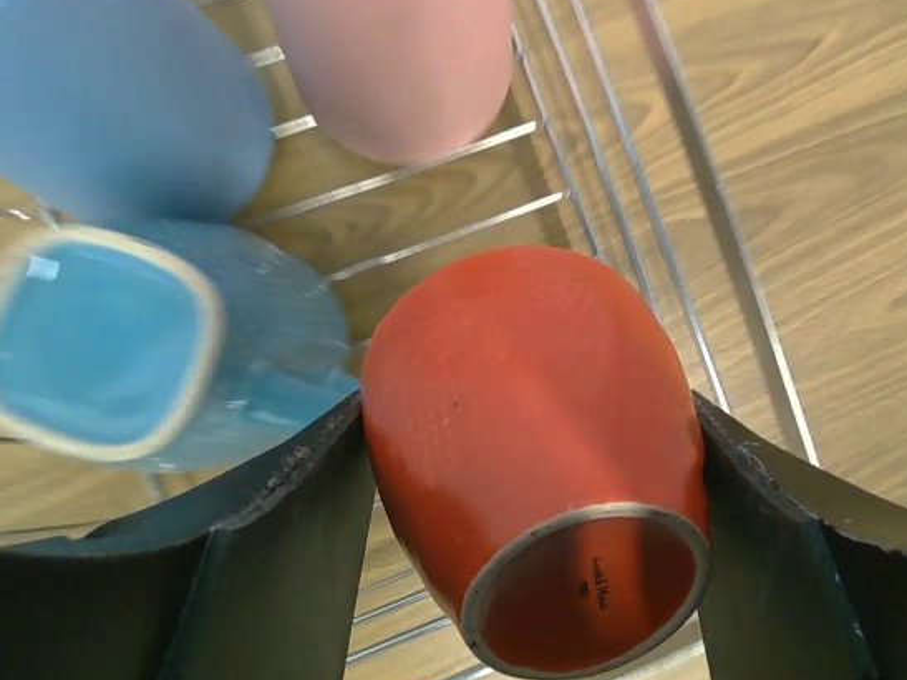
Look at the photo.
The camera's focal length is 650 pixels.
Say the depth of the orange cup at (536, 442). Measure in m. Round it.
0.10
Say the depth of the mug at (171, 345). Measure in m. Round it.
0.15
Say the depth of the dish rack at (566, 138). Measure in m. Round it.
0.29
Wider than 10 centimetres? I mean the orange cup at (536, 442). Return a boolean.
false
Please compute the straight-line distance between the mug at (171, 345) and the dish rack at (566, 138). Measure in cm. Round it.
19
